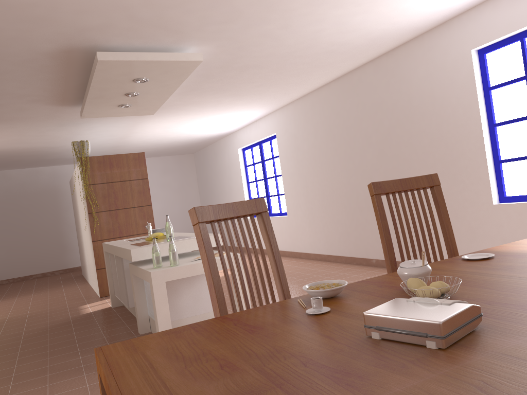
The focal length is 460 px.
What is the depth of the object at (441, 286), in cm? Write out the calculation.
Opposite edges: (433, 282), (448, 292)
Real size ≈ 4.8 cm
Size in the image = √((448 − 433)² + (292 − 282)²) = 18 px
Depth = focal length × real size ÷ size in the image = 460 × 4.8 ÷ 18 = 122.7 cm
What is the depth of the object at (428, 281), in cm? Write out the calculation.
Opposite edges: (400, 284), (458, 288)
Real size ≈ 15.2 cm
Size in the image = √((458 − 400)² + (288 − 284)²) = 58 px
Depth = focal length × real size ÷ size in the image = 460 × 15.2 ÷ 58 = 120.6 cm
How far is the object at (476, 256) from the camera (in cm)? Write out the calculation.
Opposite edges: (461, 257), (494, 255)
Real size ≈ 11.8 cm
Size in the image = √((494 − 461)² + (257 − 255)²) = 33 px
Depth = focal length × real size ÷ size in the image = 460 × 11.8 ÷ 33 = 164.5 cm
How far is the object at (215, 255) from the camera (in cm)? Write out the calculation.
Opposite edges: (194, 258), (226, 254)
Real size ≈ 26.4 cm
Size in the image = √((226 − 194)² + (258 − 254)²) = 32 px
Depth = focal length × real size ÷ size in the image = 460 × 26.4 ÷ 32 = 379.5 cm
